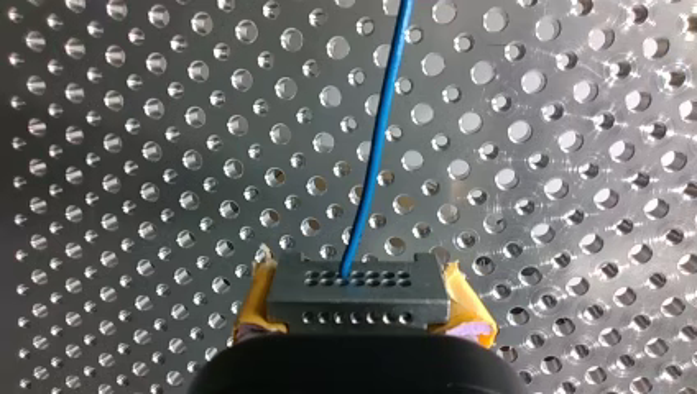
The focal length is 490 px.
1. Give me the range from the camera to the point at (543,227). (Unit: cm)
21.3 cm, roughly.
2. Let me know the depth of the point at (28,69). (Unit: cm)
23.2 cm from the camera.
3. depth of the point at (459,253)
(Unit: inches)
Roughly 8.7 in from the viewpoint.
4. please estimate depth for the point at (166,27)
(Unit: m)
Roughly 0.217 m.
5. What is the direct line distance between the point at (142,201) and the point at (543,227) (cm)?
Close to 18.7 cm.
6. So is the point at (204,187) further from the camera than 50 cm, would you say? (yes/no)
No
